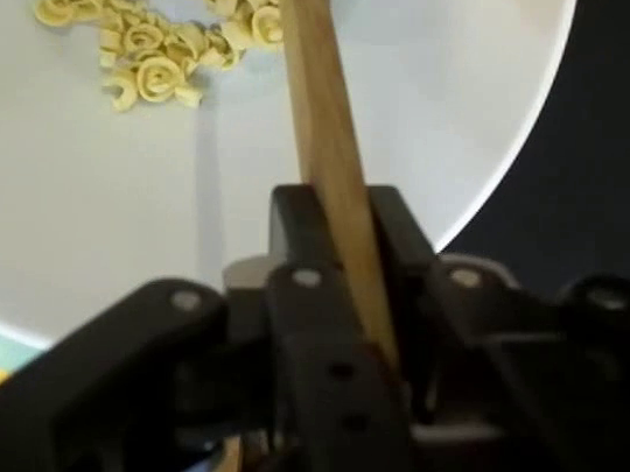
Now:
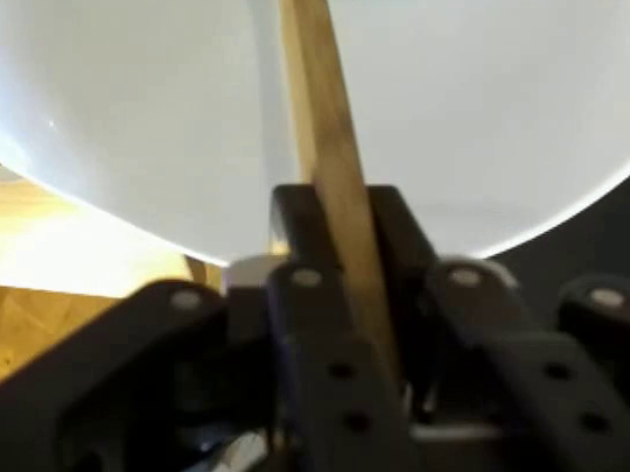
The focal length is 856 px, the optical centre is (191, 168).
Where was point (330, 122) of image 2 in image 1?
moved
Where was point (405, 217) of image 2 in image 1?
on the gripper
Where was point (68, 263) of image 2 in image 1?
out of view
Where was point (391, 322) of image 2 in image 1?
on the gripper
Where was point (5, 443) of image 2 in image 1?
on the gripper
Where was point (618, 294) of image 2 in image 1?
on the gripper
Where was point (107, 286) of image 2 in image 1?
out of view
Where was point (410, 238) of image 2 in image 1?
on the gripper
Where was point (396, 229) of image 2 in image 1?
on the gripper
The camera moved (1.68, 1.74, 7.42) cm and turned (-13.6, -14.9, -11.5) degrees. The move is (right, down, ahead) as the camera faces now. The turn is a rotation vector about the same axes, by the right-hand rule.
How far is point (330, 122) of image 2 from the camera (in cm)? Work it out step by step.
In image 1: it moved, so can't triangulate
Depth by eye ≈ 17.1 cm
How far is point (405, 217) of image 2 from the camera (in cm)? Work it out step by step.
In image 1: it moves with the camera, so can't triangulate
Depth by eye ≈ 15.3 cm
